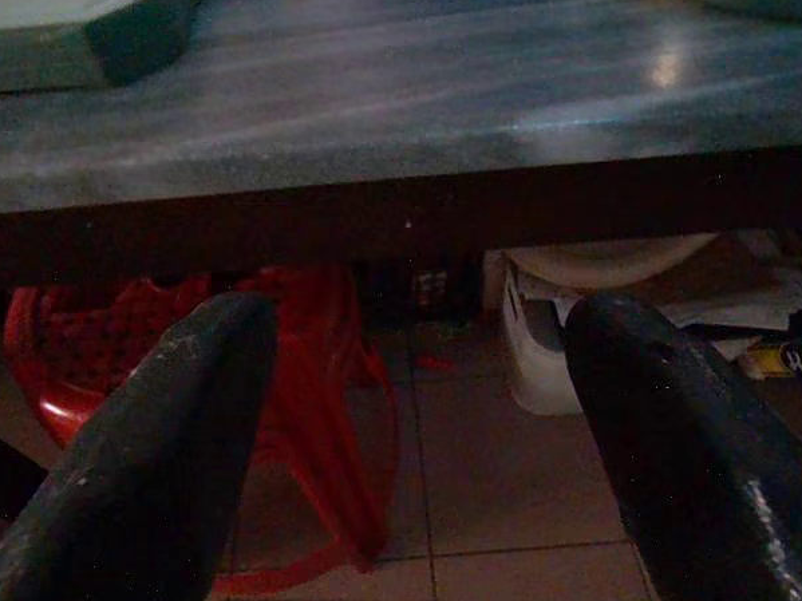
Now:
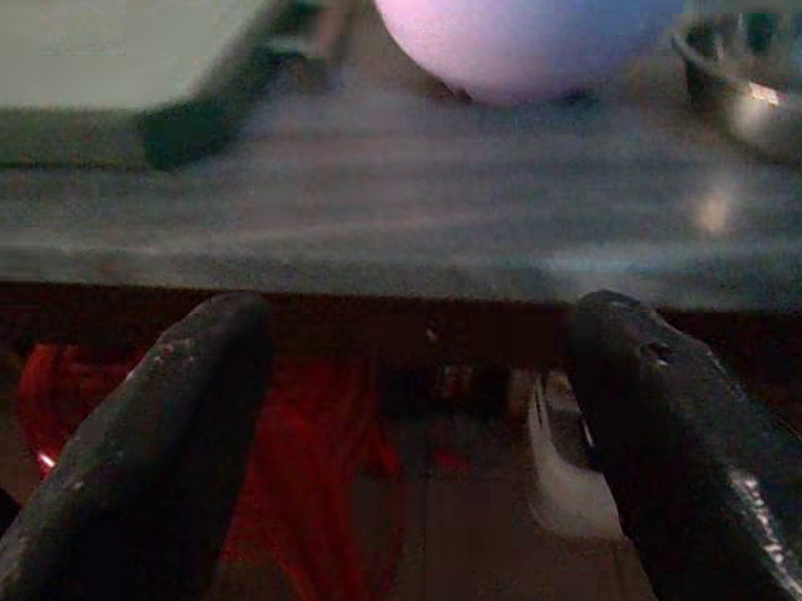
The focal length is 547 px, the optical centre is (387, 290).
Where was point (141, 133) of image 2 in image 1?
[91, 47]
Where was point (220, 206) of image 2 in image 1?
[188, 113]
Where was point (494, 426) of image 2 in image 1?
[471, 325]
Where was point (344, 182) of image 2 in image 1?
[307, 77]
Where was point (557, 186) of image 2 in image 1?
[514, 58]
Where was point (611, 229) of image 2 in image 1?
[569, 92]
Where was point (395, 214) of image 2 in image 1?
[363, 101]
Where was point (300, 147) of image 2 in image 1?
[256, 48]
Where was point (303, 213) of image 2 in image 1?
[272, 110]
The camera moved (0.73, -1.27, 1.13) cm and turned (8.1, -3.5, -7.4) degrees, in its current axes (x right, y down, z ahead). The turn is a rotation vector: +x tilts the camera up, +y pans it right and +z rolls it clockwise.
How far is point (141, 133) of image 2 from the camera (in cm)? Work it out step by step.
In image 1: (91, 47)
Lens distortion: small
Corrected for the turn = (91, 47) rotated by (-8.1, 3.5, 7.4) degrees = (173, 109)
Parallax in x = 173 − 141 = 32 px
Pixels from centre = 173 − 387 = -214 px
Depth = (focal length × move right − pixels from centre × move ahead) ÷ parallax = (547 × 0.73 − (-214) × 1.13) ÷ 32 = (399.31 − (-241.82)) ÷ 32 = 641.13 ÷ 32 = 20.0 cm
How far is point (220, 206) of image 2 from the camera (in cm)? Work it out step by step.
In image 1: (188, 113)
Lens distortion: small
Corrected for the turn = (188, 113) rotated by (-8.1, 3.5, 7.4) degrees = (250, 177)
Parallax in x = 250 − 220 = 30 px
Pixels from centre = 250 − 387 = -137 px
Depth = (focal length × move right − pixels from centre × move ahead) ÷ parallax = (547 × 0.73 − (-137) × 1.13) ÷ 30 = (399.31 − (-154.81)) ÷ 30 = 554.12 ÷ 30 = 18.5 cm
